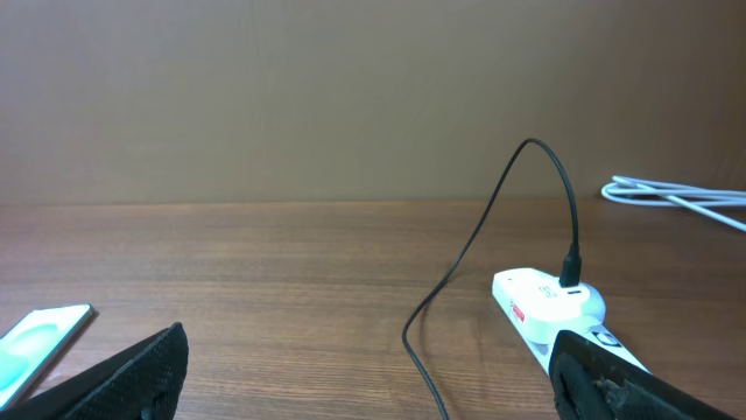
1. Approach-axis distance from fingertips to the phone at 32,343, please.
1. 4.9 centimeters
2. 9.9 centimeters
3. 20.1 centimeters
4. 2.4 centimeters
3
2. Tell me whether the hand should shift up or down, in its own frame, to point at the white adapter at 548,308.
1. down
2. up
1
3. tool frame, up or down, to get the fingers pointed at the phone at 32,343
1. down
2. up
1
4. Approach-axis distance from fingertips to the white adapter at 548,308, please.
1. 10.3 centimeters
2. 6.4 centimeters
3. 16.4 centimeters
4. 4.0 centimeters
3
